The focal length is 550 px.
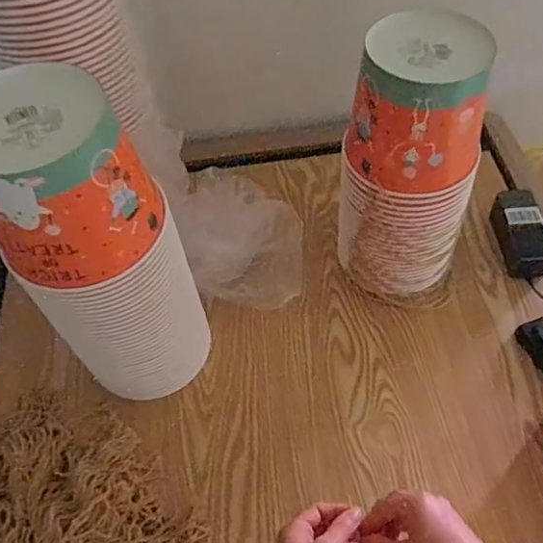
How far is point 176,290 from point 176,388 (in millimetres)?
140

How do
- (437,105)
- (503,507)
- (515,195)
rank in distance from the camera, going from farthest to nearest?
(515,195)
(503,507)
(437,105)

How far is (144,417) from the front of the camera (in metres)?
0.69

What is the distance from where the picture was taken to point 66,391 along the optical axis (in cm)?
72.0

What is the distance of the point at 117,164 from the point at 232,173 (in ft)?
1.40

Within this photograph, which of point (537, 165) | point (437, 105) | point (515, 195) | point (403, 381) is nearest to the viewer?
point (437, 105)

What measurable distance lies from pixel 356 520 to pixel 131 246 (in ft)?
1.04

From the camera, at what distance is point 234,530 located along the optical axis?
60.8 centimetres

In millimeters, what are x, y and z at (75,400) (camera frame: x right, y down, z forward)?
(-250, 165, 710)

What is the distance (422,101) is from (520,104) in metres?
1.45

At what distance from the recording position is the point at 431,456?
64.2cm

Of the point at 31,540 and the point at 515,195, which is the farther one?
the point at 515,195

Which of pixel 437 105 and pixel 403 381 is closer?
pixel 437 105

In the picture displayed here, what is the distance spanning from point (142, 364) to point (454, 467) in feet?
1.27

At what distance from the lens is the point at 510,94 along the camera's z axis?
1.78 meters

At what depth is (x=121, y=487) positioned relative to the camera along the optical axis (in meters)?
0.61

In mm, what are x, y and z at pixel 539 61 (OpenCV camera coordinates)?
(803, -628, 1644)

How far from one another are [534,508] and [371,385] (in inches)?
9.13

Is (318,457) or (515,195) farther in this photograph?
(515,195)

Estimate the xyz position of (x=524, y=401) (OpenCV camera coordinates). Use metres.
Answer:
(0.318, 0.164, 0.669)

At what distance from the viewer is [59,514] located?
57.9cm

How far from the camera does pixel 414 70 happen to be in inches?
21.16

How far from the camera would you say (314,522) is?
1.573ft
